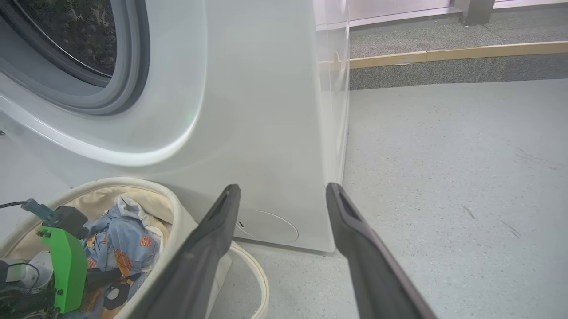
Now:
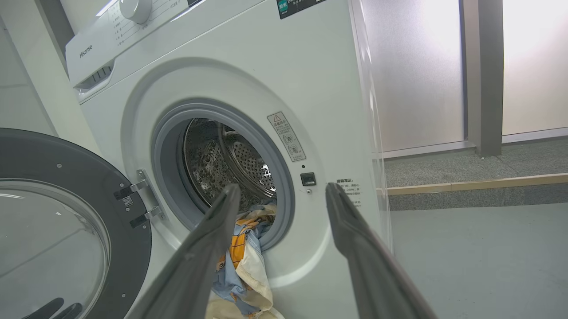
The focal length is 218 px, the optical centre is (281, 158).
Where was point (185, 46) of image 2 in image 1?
out of view
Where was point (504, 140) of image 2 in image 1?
[495, 5]
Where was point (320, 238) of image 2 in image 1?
[203, 51]
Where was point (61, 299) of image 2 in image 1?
out of view
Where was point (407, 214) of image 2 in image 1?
[369, 93]
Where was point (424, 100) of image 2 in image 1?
out of view
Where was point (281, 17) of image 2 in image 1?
out of view
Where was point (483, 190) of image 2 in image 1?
[461, 60]
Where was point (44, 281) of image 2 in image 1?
out of view
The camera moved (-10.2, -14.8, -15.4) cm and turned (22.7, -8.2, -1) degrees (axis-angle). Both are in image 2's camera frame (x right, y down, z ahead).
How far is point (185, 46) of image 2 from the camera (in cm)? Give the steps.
Same point in image 1: out of view, so can't triangulate
Estimated depth ≈ 32.4 cm
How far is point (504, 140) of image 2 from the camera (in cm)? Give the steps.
Same point in image 1: (495, 5)
Lens distortion: too large to triangulate
Estimated depth ≈ 89.5 cm
